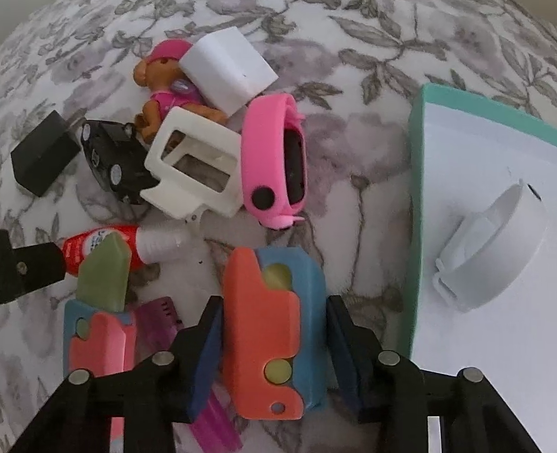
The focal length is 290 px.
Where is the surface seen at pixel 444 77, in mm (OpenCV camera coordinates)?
(115, -102, 156)

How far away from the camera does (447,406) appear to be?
6.1 cm

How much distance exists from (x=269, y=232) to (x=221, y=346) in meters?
0.057

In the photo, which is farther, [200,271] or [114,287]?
[200,271]

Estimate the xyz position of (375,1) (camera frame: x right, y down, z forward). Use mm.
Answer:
(81, -184, 176)

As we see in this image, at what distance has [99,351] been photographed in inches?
3.97

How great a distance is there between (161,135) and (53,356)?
0.486 feet

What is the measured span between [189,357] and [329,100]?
149 millimetres

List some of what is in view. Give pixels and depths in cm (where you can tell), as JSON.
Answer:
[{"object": "green wedge", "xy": [105, 273], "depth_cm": 11.0}, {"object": "purple stick", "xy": [215, 427], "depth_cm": 10.4}, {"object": "black box", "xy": [43, 159], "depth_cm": 14.7}, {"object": "white ring holder", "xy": [494, 244]}, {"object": "black toy car", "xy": [116, 161], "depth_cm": 12.2}, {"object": "pink band", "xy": [274, 161]}]

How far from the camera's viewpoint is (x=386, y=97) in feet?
0.508

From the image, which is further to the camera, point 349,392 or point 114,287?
point 114,287

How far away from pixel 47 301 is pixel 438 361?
221mm

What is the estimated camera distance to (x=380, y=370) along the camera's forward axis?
72 millimetres

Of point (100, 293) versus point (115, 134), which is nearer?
point (100, 293)

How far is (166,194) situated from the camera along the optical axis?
0.398ft

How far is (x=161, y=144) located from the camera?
124 mm

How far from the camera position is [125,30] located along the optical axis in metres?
0.206

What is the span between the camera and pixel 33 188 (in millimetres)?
152
